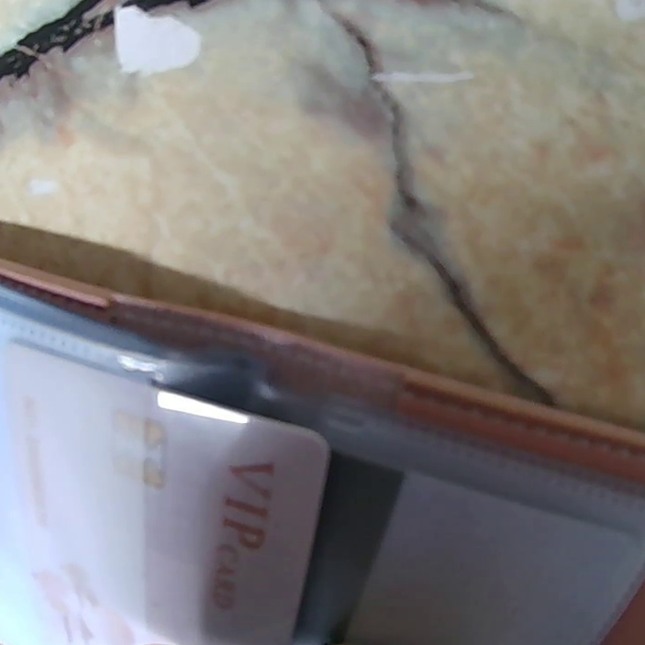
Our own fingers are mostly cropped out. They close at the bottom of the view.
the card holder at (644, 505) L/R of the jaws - Right
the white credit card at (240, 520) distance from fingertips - 0.021 metres
